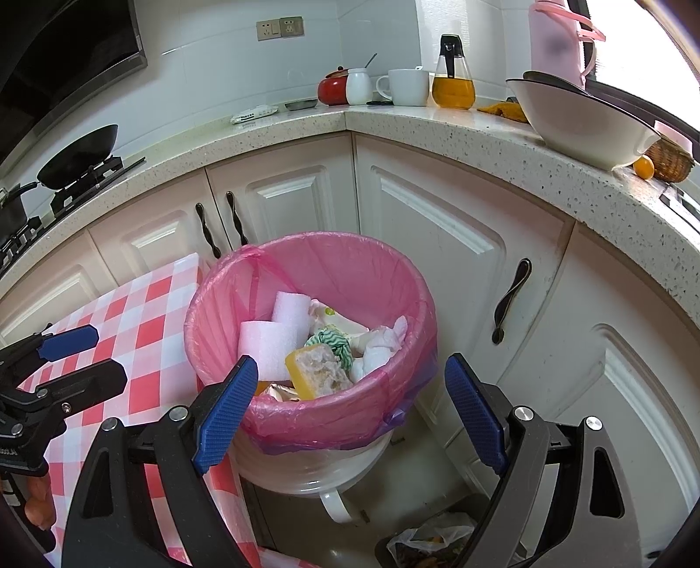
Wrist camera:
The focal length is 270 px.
Prompt: What is the depth value of pixel 551,147, in inches?
Response: Its depth is about 6.1 inches.

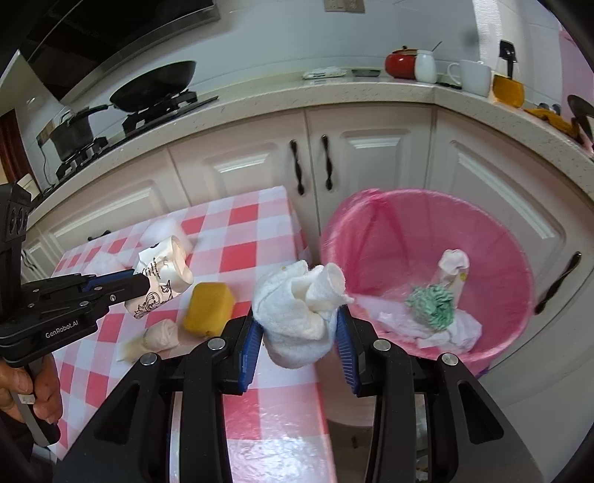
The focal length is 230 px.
Prompt: What is the depth value of pixel 162,160, in inches?
Response: Its depth is about 16.1 inches.

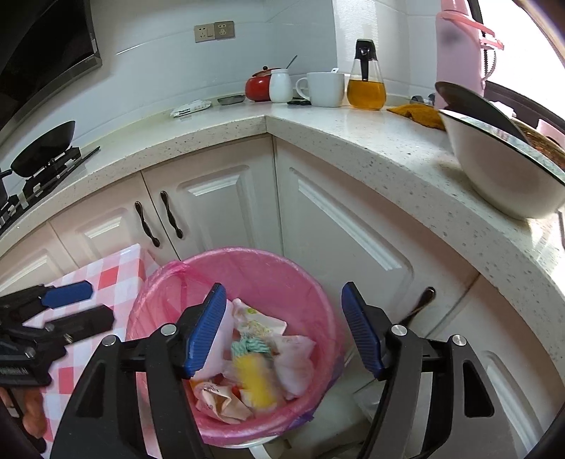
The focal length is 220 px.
Prompt: What is the depth value of pixel 442,198, in inches?
Response: Its depth is about 5.0 inches.

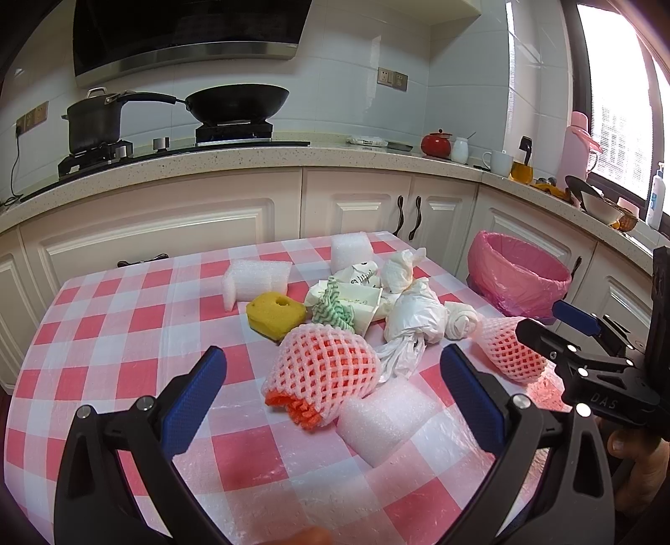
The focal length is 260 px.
Prompt: What is the depth value of pixel 475,258, in inches?
Response: Its depth is about 18.7 inches.

